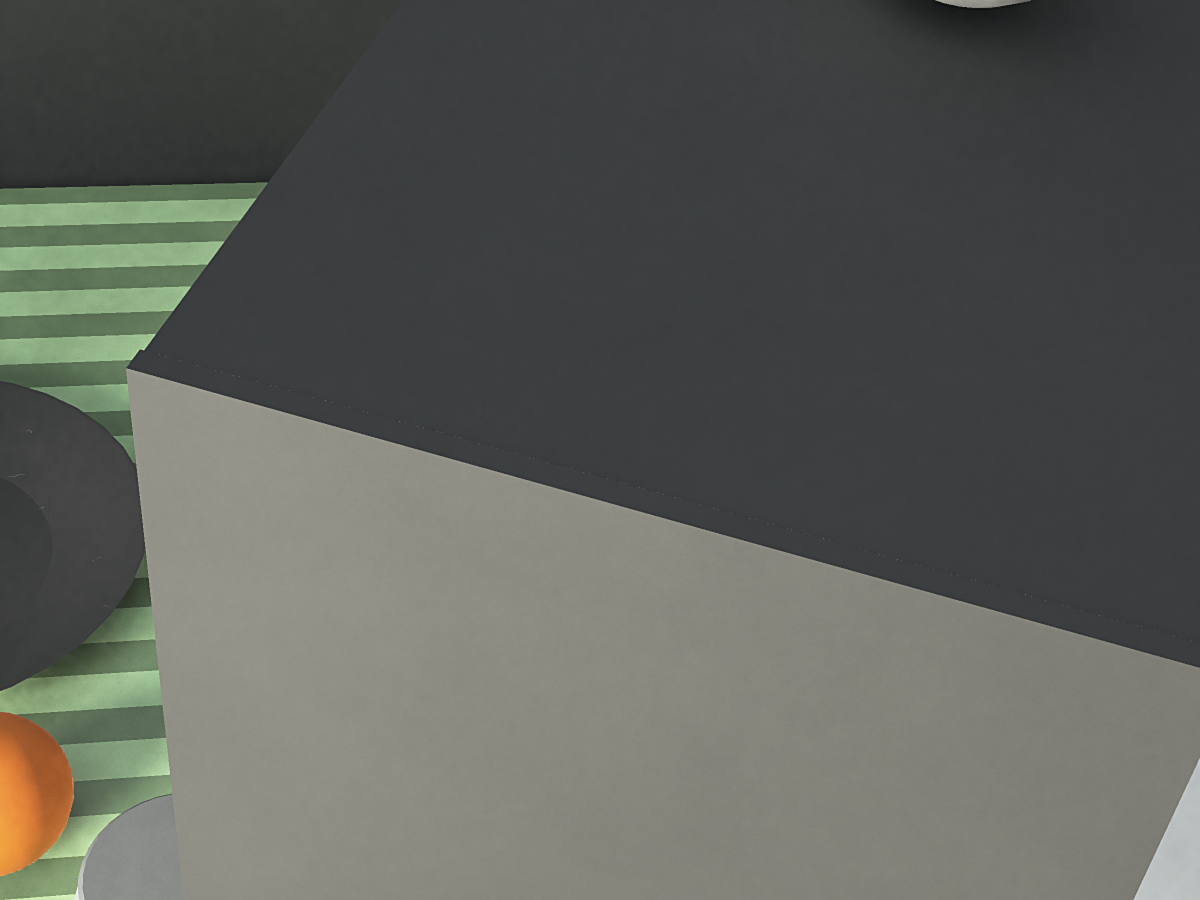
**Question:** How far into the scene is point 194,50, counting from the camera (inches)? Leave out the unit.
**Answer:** 50.9

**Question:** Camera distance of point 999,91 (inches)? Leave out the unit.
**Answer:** 17.4

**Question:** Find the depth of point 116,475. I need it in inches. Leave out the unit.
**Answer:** 43.8

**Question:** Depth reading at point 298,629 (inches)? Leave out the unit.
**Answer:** 15.3

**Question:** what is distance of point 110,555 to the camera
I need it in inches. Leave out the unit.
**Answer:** 42.3

